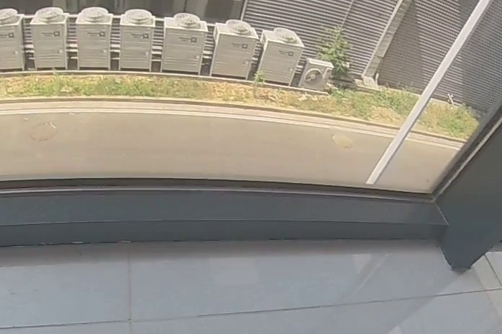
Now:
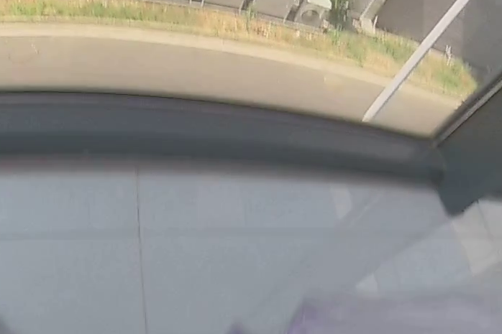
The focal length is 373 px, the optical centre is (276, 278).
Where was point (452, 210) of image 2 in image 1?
[457, 268]
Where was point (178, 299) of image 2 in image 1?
out of view
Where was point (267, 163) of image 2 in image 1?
[260, 239]
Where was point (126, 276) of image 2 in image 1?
out of view
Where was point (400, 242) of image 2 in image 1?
[406, 307]
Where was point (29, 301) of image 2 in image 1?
out of view
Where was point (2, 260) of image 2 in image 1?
out of view
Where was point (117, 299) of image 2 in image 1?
out of view
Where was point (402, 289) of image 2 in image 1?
out of view
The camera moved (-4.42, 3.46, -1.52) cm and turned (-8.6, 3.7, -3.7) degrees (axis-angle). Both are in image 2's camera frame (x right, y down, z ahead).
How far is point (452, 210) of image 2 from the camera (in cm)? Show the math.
Same point in image 1: (457, 268)
Lens distortion: too large to triangulate
Depth by eye ≈ 76.7 cm
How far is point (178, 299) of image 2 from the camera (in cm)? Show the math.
Same point in image 1: out of view, so can't triangulate
Depth by eye ≈ 48.8 cm
